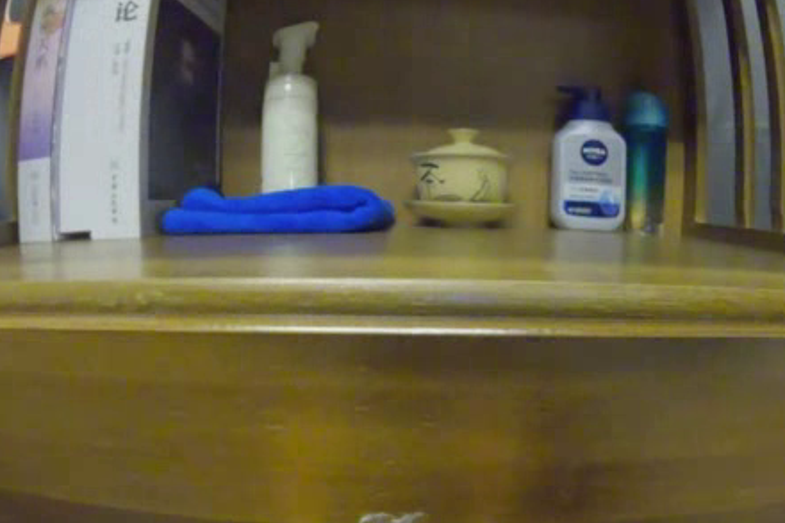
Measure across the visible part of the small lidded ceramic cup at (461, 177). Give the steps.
True size ≈ 6.8 cm
Opposite edges: (414, 177), (507, 177)
Size in pixels = 507 - 414 = 93 px
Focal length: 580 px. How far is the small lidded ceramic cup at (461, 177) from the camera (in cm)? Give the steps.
Distance from the camera = focal length × true size / size in pixels = 580 × 6.8 / 93 = 42.4 cm
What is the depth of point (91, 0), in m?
0.273
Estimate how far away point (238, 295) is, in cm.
13.5
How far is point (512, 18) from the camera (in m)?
0.428
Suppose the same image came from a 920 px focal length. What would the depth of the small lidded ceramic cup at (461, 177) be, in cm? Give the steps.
Distance from the camera = focal length × true size / size in pixels = 920 × 6.8 / 93 = 67.3 cm
